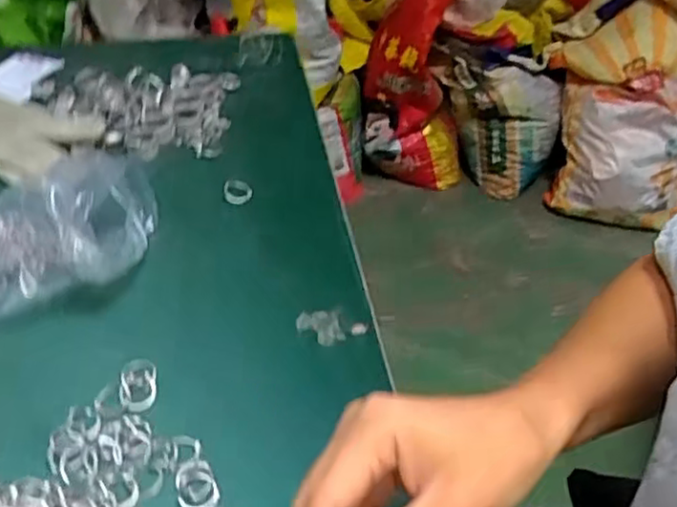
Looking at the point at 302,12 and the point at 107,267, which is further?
the point at 302,12

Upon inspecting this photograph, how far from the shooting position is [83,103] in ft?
2.13

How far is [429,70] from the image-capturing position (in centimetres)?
173.6

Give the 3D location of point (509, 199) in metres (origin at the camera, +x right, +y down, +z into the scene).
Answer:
(0.471, -0.149, 1.899)

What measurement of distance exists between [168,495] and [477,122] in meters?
1.63

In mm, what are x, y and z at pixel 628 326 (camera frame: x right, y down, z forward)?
(160, 40, 378)

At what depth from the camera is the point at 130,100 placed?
0.66m

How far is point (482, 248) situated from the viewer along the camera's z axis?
174.9 cm

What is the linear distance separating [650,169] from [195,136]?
4.642 feet

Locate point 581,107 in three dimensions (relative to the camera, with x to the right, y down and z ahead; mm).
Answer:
(616, -369, 1747)

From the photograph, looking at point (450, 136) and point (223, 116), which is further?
point (450, 136)

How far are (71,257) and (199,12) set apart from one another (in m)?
1.51

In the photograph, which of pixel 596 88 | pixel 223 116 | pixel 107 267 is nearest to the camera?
pixel 107 267

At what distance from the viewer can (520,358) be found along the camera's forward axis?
1.46 metres

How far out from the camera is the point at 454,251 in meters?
1.73

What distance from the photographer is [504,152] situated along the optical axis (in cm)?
186.5

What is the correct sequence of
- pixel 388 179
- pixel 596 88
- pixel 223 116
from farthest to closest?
pixel 388 179
pixel 596 88
pixel 223 116

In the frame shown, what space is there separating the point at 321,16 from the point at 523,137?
638 millimetres

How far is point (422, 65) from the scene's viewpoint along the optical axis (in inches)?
67.17

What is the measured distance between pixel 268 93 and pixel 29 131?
0.23m

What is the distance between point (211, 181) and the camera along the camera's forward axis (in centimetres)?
57.9

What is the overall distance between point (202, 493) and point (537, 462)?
0.598ft
